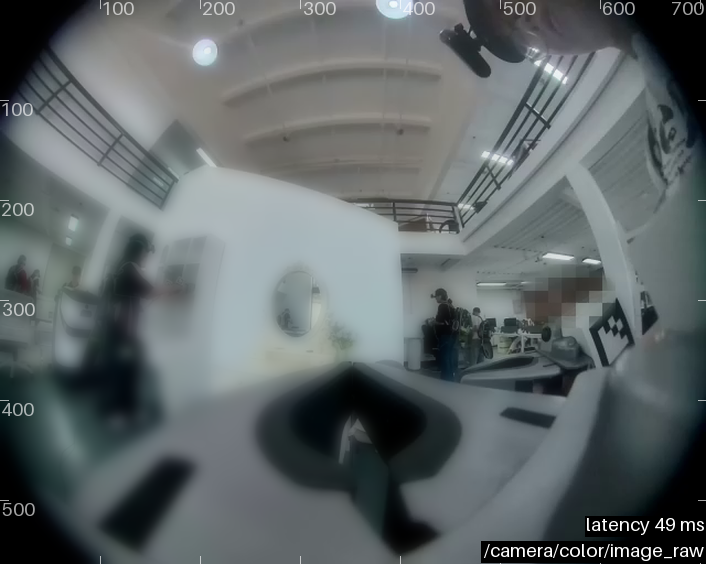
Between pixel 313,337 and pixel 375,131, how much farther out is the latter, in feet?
That's about 8.1 feet.
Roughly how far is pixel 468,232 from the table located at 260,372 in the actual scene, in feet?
About 12.6 feet apart.
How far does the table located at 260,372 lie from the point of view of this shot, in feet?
Roughly 3.0 feet.
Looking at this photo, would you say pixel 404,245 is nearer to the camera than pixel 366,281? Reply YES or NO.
NO
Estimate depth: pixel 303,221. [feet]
Close to 5.2 feet.
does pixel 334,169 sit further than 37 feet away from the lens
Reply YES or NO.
NO
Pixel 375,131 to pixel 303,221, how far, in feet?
Looks like 14.6 feet.
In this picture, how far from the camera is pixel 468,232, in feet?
Its depth is about 9.5 feet.
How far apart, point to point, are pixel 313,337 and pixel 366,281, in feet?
Somewhere around 2.1 feet.
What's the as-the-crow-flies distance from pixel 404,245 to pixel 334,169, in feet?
Looks like 12.7 feet.
